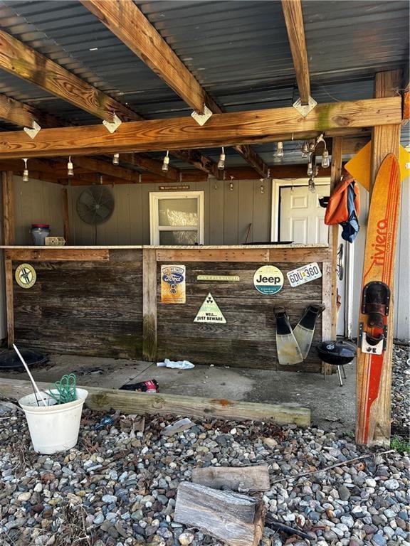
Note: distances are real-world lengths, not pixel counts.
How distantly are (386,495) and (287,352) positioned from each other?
6.19 ft

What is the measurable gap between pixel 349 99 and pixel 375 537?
289 centimetres

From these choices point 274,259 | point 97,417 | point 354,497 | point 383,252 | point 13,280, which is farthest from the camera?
point 13,280

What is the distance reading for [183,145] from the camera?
9.76ft

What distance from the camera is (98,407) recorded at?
319cm

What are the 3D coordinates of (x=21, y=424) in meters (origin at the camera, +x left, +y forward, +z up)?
(1.44, 3.01, -1.19)

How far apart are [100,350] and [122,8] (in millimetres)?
3697

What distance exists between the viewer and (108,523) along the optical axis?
6.29 feet

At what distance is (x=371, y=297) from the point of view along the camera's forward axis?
2490 millimetres

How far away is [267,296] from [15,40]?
2.97m

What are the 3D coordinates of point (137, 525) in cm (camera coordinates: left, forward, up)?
(34, 192, -126)

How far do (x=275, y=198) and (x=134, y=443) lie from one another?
13.1 ft

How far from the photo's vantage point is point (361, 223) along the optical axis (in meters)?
5.30

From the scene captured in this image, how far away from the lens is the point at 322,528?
6.13ft

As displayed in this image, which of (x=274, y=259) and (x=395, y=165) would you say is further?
(x=274, y=259)

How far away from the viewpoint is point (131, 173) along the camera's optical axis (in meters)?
5.68

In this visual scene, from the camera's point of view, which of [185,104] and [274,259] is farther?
[274,259]

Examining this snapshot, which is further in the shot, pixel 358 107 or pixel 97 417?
pixel 97 417

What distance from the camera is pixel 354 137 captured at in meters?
3.94

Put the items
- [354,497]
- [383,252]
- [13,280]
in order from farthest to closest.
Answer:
[13,280] → [383,252] → [354,497]

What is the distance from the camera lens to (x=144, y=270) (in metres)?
4.36

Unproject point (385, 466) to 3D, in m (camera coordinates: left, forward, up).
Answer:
(-1.11, 2.37, -1.19)

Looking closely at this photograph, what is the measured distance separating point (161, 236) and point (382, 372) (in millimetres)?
4127
